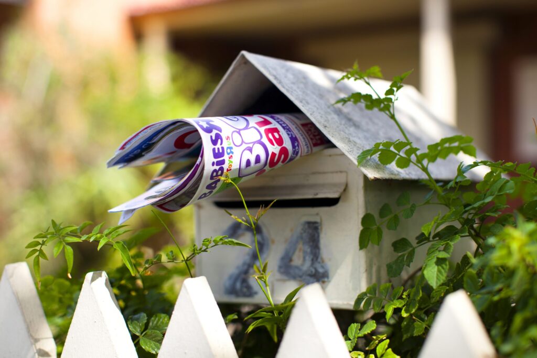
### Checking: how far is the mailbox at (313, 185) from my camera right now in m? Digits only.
0.992

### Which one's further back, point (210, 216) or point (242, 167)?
point (210, 216)

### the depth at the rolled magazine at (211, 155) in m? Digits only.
0.864

